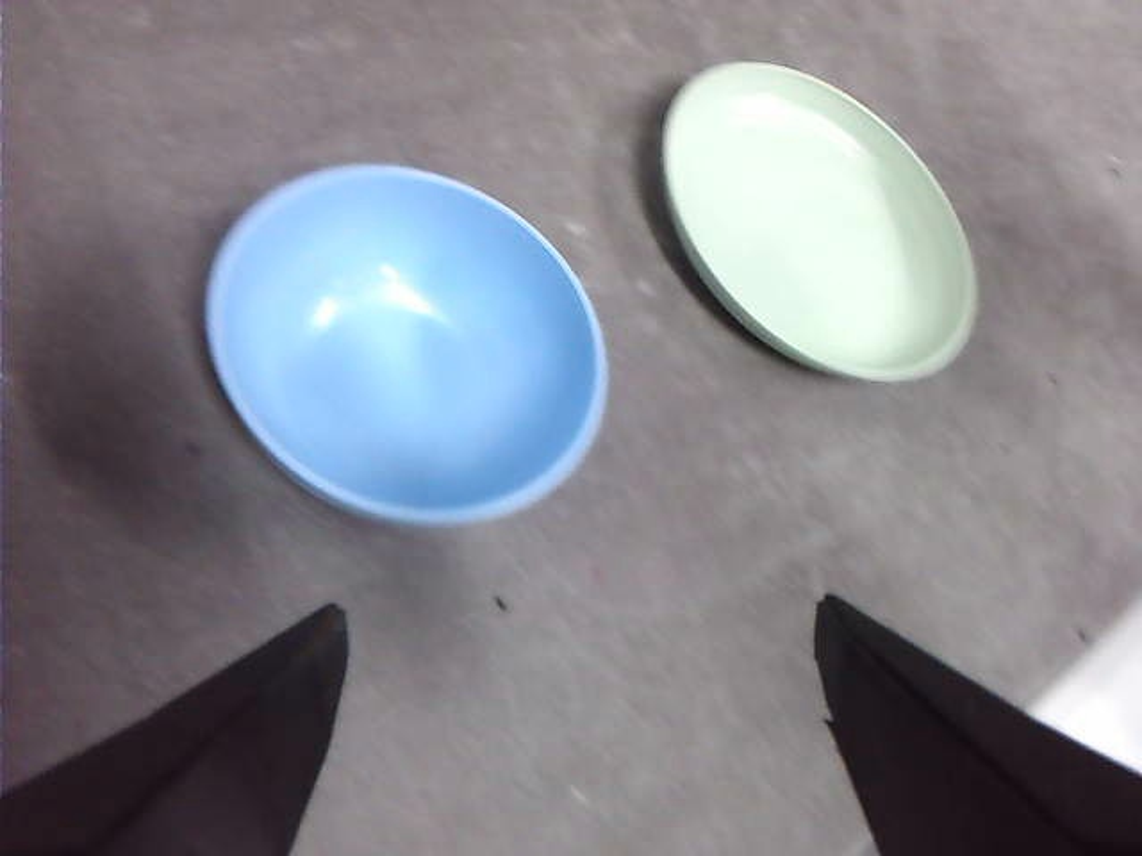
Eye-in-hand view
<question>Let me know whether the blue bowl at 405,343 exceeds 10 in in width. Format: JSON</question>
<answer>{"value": false}</answer>
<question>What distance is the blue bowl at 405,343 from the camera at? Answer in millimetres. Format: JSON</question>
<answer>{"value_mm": 328}</answer>
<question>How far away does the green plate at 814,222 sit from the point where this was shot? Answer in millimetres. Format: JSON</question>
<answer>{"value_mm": 473}</answer>
